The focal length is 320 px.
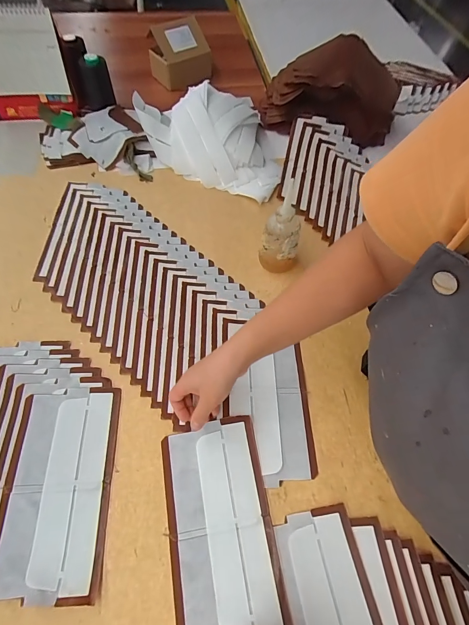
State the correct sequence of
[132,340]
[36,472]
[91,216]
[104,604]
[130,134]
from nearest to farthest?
[104,604] → [36,472] → [132,340] → [91,216] → [130,134]

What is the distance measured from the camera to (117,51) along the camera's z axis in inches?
35.90

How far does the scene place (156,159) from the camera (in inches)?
27.76

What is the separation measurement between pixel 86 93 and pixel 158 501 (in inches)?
33.78

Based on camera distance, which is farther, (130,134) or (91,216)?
(130,134)

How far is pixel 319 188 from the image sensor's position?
0.69 meters

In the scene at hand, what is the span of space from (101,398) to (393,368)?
1.242 ft

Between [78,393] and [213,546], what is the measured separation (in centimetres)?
27.0

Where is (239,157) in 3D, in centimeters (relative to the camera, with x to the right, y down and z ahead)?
(1.0, -31.2, 67.6)

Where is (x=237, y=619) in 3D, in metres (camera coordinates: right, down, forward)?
(0.004, 0.341, 0.326)

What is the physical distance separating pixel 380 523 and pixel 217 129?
2.386 ft

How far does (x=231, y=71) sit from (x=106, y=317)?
0.78 metres

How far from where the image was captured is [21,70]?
69.6 centimetres

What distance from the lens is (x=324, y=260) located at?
0.36 m

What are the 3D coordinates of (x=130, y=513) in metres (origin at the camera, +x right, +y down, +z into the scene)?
(-0.131, 0.254, 0.377)

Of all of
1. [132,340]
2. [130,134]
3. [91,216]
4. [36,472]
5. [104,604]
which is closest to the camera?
[104,604]

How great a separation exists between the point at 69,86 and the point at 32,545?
2.858ft

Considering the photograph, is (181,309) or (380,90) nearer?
(181,309)

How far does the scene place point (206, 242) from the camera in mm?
609

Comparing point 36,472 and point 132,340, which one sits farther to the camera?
point 132,340

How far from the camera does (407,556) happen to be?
0.36 metres

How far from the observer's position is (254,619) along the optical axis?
33.0 cm

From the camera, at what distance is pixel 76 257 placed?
56.9cm
